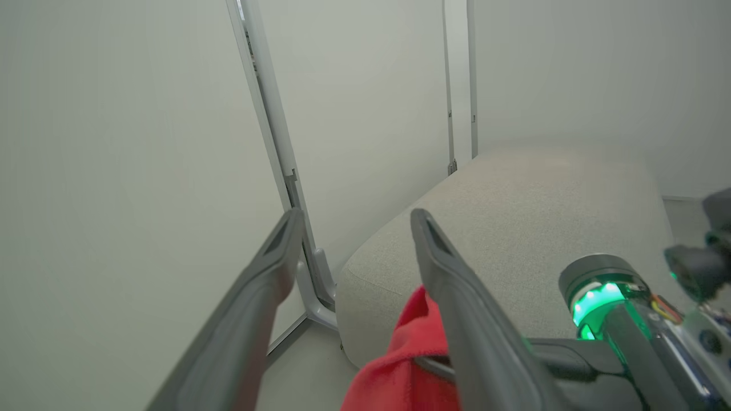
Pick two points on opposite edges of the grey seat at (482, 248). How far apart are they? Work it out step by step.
Actual size: about 65.6 cm
Edges: (344, 267), (667, 223)
Size in the image = sqrt((667 - 344)^2 + (267 - 223)^2) = 326 px
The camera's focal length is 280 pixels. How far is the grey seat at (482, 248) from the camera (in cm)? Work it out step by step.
Depth = focal length * actual size / size in the image = 280 * 65.6 / 326 = 56.3 cm
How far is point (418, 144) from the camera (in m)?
1.280
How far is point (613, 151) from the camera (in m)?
0.889
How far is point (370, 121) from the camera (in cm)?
98.3
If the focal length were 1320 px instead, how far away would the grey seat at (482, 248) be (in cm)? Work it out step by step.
Depth = focal length * actual size / size in the image = 1320 * 65.6 / 326 = 265.6 cm
